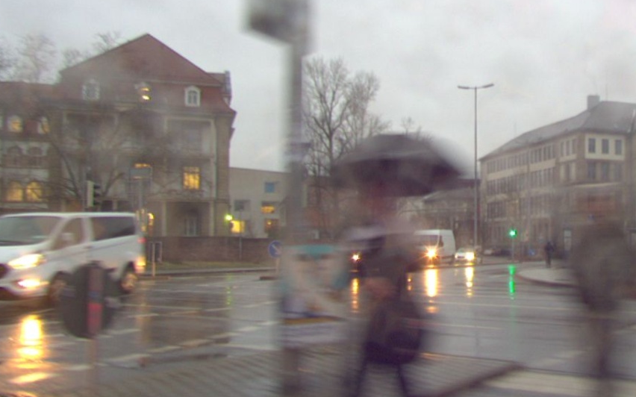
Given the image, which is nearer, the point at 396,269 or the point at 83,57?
the point at 396,269

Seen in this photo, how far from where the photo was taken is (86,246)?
699 inches

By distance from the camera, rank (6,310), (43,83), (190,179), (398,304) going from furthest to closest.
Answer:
(190,179) > (43,83) > (6,310) > (398,304)

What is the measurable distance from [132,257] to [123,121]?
49.9 m

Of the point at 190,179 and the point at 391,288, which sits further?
the point at 190,179

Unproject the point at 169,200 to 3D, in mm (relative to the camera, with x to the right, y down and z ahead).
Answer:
(-14846, 236, 80963)

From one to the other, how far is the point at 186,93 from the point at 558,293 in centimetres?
7870

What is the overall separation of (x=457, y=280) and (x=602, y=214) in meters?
1.31

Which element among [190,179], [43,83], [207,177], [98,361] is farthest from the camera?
[207,177]

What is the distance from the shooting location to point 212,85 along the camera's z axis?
8318cm

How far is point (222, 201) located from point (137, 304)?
61.9 m

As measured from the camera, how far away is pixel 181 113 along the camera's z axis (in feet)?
265

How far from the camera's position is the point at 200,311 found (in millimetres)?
15312

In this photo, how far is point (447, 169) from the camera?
4.99 meters

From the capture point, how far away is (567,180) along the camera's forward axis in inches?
205

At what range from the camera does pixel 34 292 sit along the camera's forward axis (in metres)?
16.8

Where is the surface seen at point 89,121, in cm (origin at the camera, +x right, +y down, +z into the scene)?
(-1796, -601, 6480)

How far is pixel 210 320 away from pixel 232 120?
6919cm

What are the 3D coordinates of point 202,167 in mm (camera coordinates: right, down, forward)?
(-11622, -3065, 81629)

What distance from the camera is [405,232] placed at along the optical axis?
16.2 feet

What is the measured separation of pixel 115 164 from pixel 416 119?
75377mm

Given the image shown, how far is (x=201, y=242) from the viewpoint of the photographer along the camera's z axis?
224 ft
